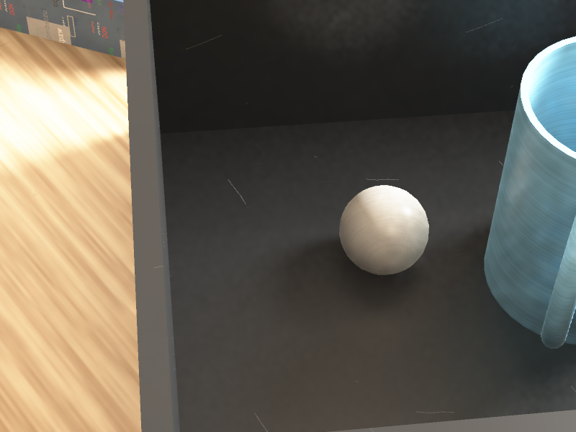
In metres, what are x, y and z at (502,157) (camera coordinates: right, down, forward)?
(0.106, -0.029, 0.615)

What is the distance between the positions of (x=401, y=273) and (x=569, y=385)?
90mm

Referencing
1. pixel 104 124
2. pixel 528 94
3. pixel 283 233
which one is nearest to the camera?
pixel 528 94

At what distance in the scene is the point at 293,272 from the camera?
0.563 meters

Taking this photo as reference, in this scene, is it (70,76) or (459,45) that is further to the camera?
(70,76)

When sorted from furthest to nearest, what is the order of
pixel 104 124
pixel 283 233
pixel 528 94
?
pixel 104 124, pixel 283 233, pixel 528 94

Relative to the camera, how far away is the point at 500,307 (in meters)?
0.552

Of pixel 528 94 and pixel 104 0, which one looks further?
pixel 104 0

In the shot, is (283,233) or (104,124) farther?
(104,124)

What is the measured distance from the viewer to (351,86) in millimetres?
612

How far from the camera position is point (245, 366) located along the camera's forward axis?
528 mm

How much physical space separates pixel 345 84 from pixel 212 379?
0.170 metres

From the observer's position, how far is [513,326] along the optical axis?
1.787 ft

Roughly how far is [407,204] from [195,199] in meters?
0.109

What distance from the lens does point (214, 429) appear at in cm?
50.7

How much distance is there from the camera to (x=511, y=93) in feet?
2.062

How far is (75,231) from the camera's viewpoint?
0.581 meters

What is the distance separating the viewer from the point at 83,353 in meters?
0.534

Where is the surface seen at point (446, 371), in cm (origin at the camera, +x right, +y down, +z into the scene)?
(6.7, 6.6, 52.8)

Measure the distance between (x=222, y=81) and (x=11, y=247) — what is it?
12.8 centimetres

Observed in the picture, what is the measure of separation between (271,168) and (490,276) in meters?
0.122

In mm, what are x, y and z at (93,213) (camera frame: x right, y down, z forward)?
(-92, -1, 589)

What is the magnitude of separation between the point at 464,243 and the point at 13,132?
0.231m
